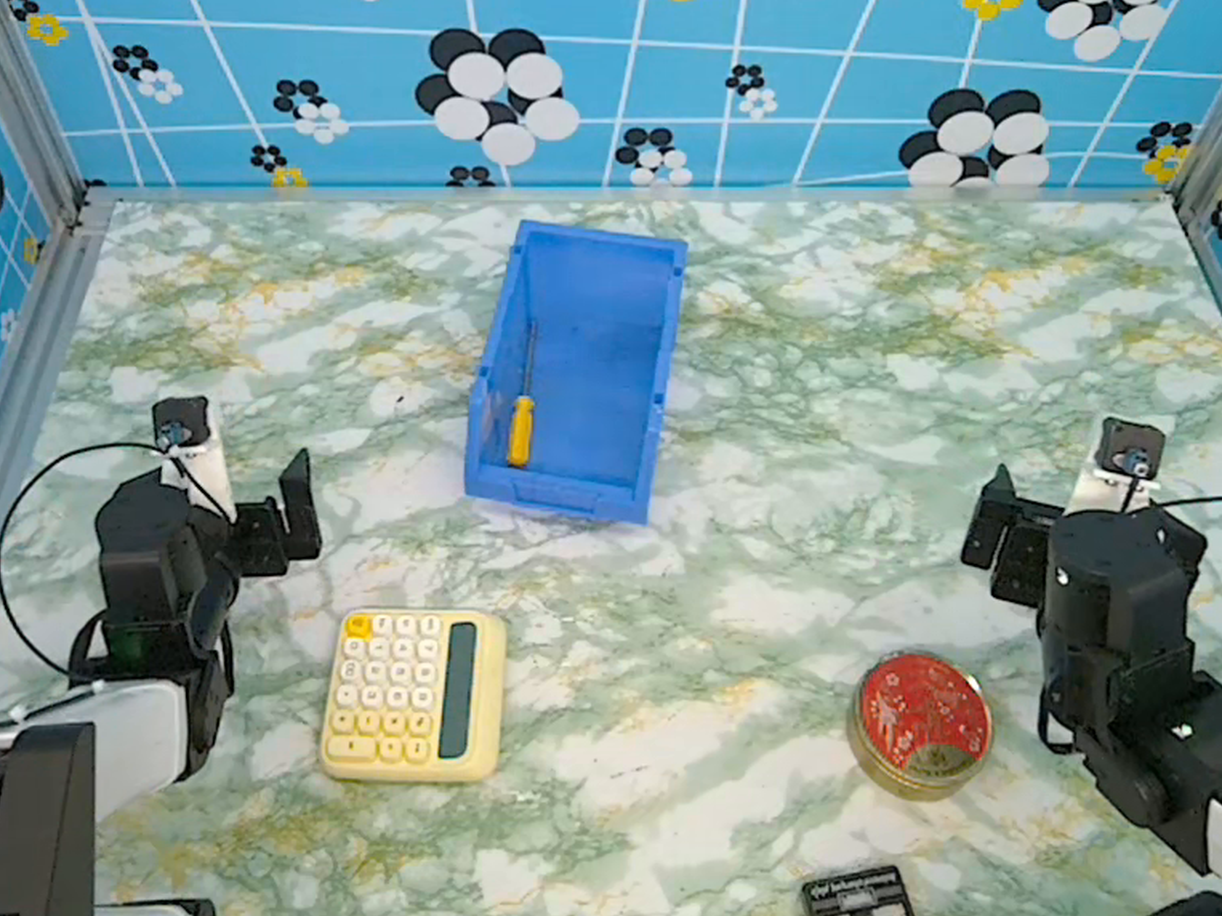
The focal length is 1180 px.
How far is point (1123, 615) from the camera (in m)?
0.62
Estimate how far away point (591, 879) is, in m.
0.81
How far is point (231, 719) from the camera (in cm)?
88.8
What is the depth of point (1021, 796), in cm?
84.7
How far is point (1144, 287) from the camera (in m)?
1.15
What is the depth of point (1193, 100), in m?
1.17
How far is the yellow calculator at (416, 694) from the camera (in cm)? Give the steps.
Real span ≈ 13.4 cm
Opposite edges: (325, 694), (506, 694)
Apparent span = 506 - 325 = 181 px
Depth = focal length * real span / apparent span = 1180 * 13.4 / 181 = 87.4 cm
